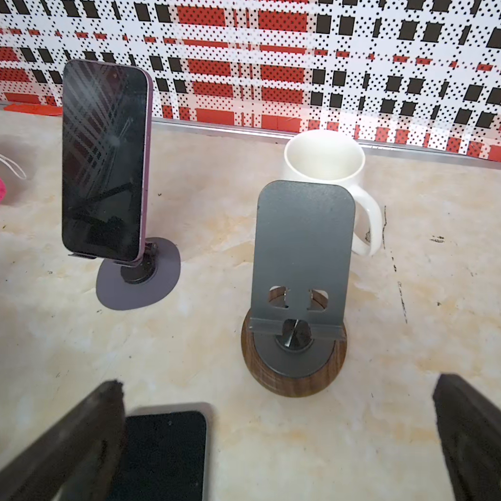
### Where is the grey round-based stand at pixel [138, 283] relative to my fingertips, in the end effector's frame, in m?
left: 0.139 m; down: 0.110 m; forward: 0.202 m

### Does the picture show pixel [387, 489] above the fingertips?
no

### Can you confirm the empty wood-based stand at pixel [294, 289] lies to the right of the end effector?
yes

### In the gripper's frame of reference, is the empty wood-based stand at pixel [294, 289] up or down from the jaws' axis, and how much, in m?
down: 0.056 m

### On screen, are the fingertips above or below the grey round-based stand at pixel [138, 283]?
below

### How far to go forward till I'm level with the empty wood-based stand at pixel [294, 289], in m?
about 0.122 m

